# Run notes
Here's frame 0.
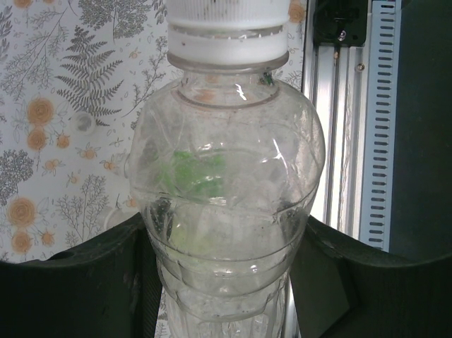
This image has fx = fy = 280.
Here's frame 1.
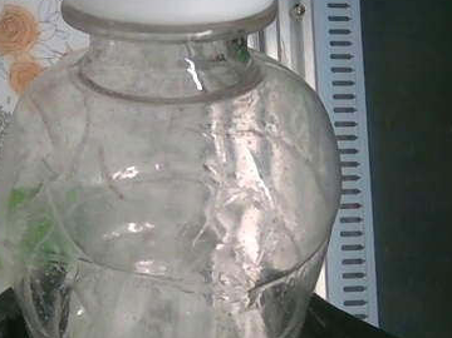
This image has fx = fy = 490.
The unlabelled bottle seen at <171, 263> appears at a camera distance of 7.0cm.
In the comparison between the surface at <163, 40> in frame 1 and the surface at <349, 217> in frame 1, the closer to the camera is the surface at <163, 40> in frame 1.
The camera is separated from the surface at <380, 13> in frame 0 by 38.9cm.
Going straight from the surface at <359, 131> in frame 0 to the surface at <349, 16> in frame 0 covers 15.9cm.
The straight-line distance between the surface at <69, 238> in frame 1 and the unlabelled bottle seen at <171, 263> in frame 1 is 1.6cm.
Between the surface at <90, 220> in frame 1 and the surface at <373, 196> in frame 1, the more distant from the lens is the surface at <373, 196> in frame 1.
